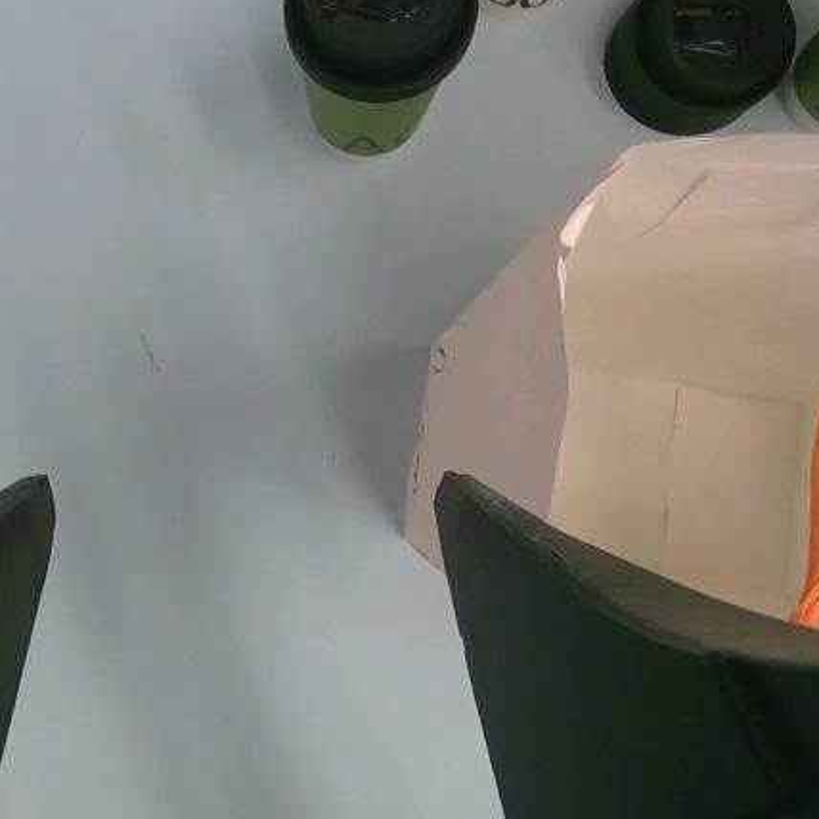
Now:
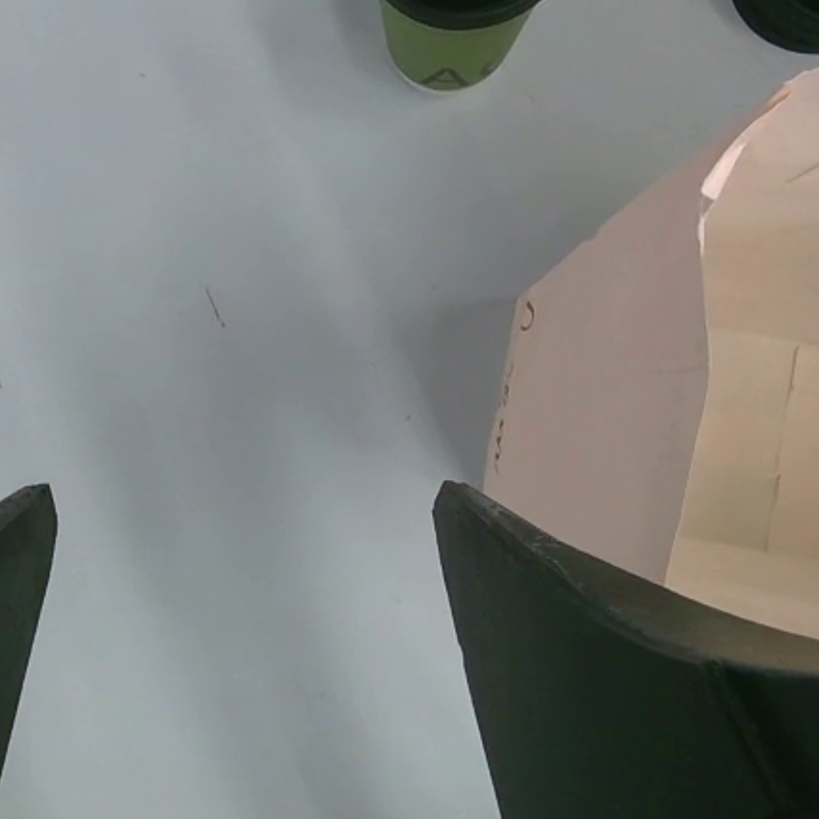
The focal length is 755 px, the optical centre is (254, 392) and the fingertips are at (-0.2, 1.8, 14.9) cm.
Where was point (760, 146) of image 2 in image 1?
[609, 205]
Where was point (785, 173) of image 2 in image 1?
[634, 229]
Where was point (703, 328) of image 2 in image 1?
[564, 364]
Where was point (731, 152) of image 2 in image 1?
[583, 208]
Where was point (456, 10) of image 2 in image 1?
[369, 85]
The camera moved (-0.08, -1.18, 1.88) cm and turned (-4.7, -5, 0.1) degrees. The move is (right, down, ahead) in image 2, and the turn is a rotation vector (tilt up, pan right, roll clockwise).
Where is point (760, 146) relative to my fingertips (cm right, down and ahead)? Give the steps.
Match in image 1: (609, 205)
Lens distortion: small
Without the rotation = (609, 205) rotated by (4.7, 5, -0.1) degrees = (703, 126)
Disparity in x = 703 − 760 = -57 px
Pixels from centre = 703 − 254 = 449 px
Depth = (focal length × move right − pixels from centre × move ahead) / disparity = (755 × (-0.08) − 449 × 1.88) / (-57) = (-60.4 − 844.12) / (-57) = -904.52 / (-57) = 15.9 cm
Right of the camera = (x − centre x) × depth / focal length = (760 − 254) × 15.9 / 755 = 10.7 cm
Down from the camera = (y − centre y) × depth / focal length = (146 − 392) × 15.9 / 755 = -5.2 cm
From the fingertips = (right, down, depth) − fingertips = (10.7, -5.2, 15.9) − (-0.2, 1.8, 14.9) = (10.9, -7.0, 1.0) cm
If I closed now, would that point be between the fingertips? no
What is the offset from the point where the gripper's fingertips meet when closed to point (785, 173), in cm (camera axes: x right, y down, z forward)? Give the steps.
Match in image 1: (634, 229)
Lens distortion: small
Without the rotation = (634, 229) rotated by (4.7, 5, -0.1) degrees = (730, 152)
Disparity in x = 730 − 785 = -55 px
Pixels from centre = 730 − 254 = 476 px
Depth = (focal length × move right − pixels from centre × move ahead) / disparity = (755 × (-0.08) − 476 × 1.88) / (-55) = (-60.4 − 894.88) / (-55) = -955.28 / (-55) = 17.4 cm
Right of the camera ≈ 12.4 cm
Down from the camera ≈ -5.1 cm
From the fingertips = (right, down, depth) − fingertips = (12.4, -5.1, 17.4) − (-0.2, 1.8, 14.9) = (12.6, -6.9, 2.5) cm
If I closed now, would that point be between the fingertips? no
